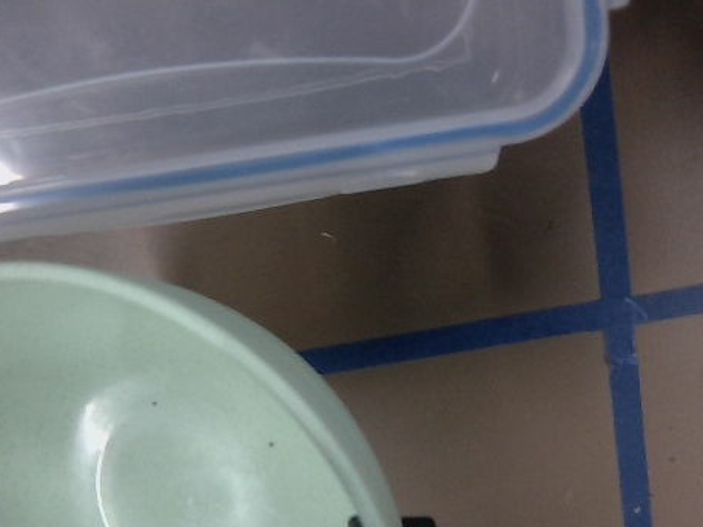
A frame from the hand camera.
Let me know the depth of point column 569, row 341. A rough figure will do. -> 24 cm
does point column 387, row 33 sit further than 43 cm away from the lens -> no
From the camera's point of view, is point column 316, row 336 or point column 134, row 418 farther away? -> point column 316, row 336
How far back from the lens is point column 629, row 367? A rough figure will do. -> 24 cm
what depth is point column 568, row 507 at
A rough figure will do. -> 25 cm
